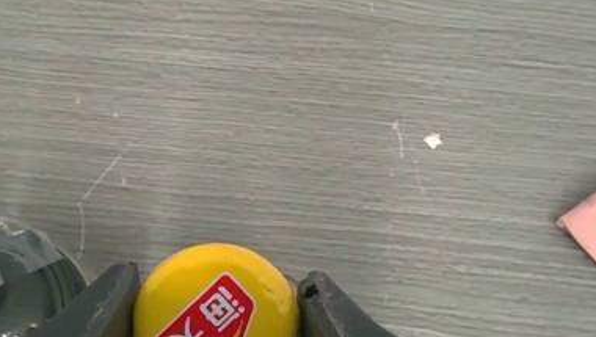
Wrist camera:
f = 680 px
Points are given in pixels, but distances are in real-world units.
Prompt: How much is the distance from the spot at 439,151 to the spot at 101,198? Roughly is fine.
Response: 0.17 m

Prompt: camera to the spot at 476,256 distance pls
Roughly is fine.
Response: 0.33 m

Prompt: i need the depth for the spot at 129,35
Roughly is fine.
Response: 0.35 m

